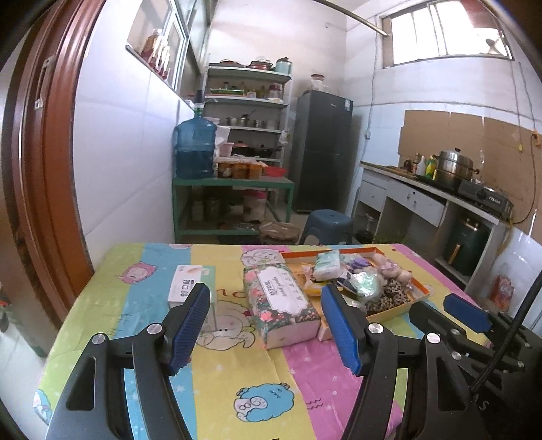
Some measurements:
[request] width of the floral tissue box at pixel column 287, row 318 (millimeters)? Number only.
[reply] 84
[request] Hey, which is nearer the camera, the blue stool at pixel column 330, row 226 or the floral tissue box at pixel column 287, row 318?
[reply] floral tissue box
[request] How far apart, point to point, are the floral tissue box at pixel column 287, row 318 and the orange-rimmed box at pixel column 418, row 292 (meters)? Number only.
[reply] 0.36
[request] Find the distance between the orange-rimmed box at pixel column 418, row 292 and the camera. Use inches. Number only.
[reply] 15
